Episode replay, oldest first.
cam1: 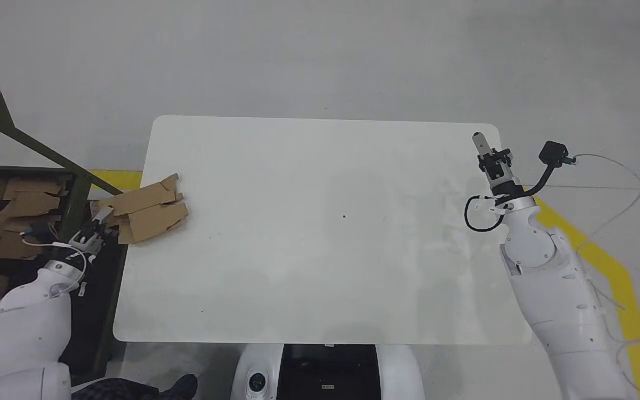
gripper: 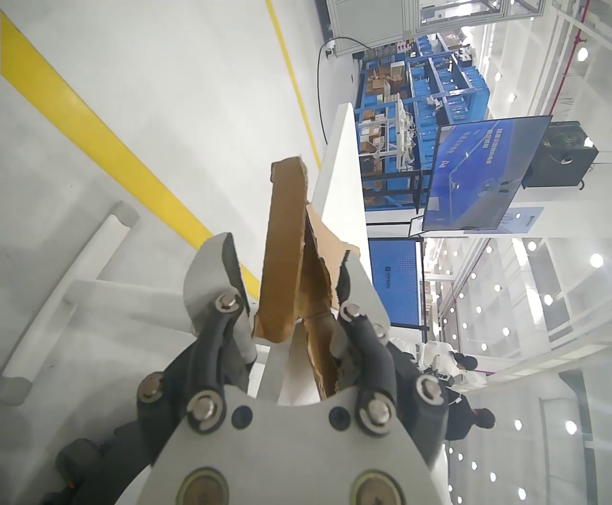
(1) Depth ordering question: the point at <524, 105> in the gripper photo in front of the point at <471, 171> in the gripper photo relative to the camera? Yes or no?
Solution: no
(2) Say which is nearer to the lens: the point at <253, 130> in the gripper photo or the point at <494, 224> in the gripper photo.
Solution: the point at <253, 130> in the gripper photo
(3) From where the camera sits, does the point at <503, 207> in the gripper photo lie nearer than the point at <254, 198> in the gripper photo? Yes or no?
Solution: no
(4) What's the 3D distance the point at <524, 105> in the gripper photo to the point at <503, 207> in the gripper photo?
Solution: 12.4 feet
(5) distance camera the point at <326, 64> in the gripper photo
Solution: 8.0 feet
